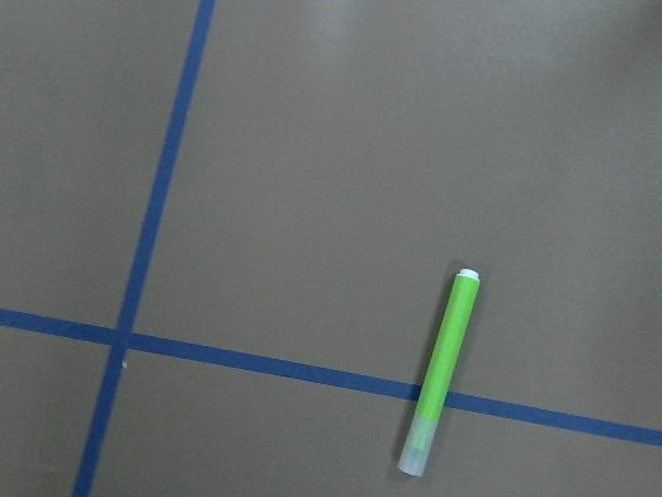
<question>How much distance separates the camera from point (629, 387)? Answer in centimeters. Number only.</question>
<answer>39.4</answer>
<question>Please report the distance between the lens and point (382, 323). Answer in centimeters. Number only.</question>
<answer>37.8</answer>
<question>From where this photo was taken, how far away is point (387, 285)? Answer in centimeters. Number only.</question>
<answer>38.1</answer>
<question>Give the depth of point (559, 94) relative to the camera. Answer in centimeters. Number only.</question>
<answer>41.1</answer>
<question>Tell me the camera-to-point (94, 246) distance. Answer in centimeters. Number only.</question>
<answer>36.1</answer>
